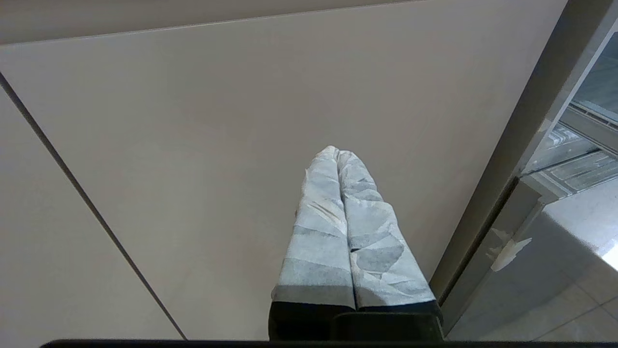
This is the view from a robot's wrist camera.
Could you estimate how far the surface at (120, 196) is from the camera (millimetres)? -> about 291 mm
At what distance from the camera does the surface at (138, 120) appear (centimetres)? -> about 25.3 cm
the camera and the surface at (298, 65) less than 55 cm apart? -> yes
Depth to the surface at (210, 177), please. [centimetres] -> about 31.6 cm
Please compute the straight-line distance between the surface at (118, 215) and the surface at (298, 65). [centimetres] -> about 22.4 cm
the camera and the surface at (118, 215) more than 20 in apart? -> no
